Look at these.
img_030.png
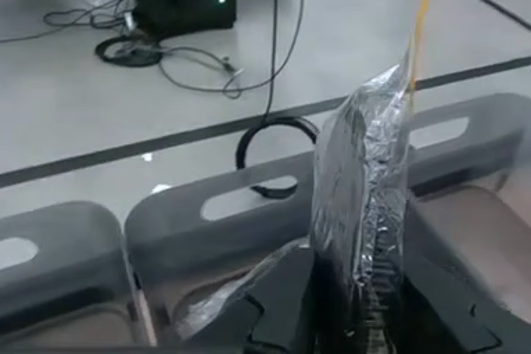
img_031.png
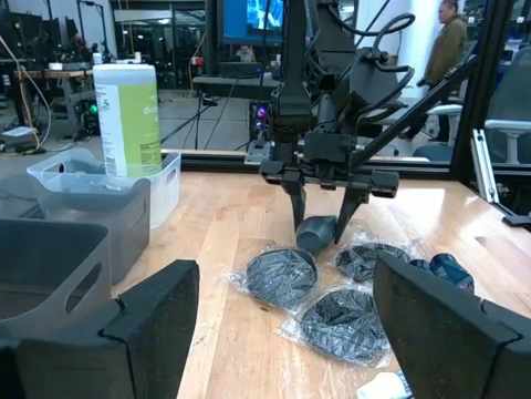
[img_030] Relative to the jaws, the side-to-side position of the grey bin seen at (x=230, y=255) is 5.5 cm left.
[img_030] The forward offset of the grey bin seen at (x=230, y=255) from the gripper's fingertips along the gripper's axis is 14.4 cm.
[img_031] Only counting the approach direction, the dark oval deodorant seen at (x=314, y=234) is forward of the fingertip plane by 30.5 cm.
